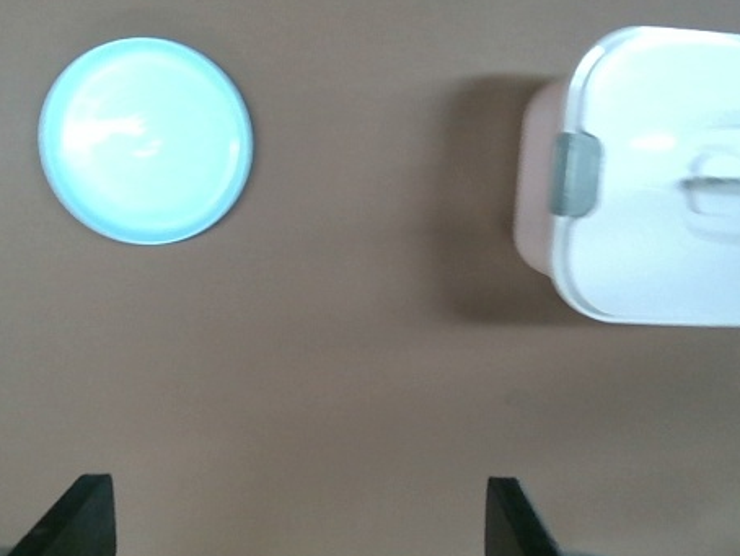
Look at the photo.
Operator: Considering the location of the blue plate located at 147,142, what displacement along the camera's left/right, up/down and forward/back would the box located at 701,176 need to reach it?
[A] 475 mm right; 42 mm up; 69 mm forward
[B] 475 mm left; 42 mm down; 69 mm forward
[C] 475 mm right; 42 mm down; 69 mm forward
[D] 475 mm left; 42 mm up; 69 mm forward
Robot: D
Operator: Is the blue plate located at 147,142 less wide than 90 mm?
[A] No
[B] Yes
Robot: A
